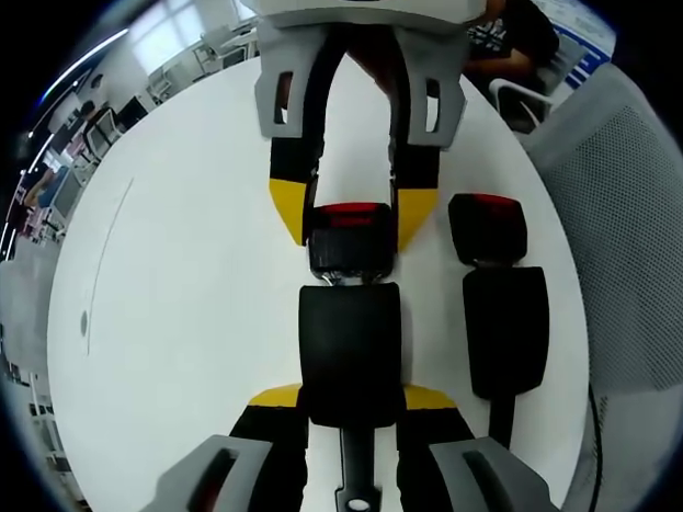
**Question:** So how far away from us is the spot at pixel (417,258) in this picture? A rough figure will do.
**Answer:** ~0.14m.

**Question:** What's the distance to the spot at pixel (154,229) from the camera position? A rough figure will do.
**Answer:** ~0.19m.

**Question:** Estimate how far from the lens the spot at pixel (447,230) is. A rough figure will do.
**Answer:** ~0.15m.

**Question:** From the camera's point of view, is the spot at pixel (375,133) or the spot at pixel (194,412) farther away?
**Answer:** The spot at pixel (375,133).

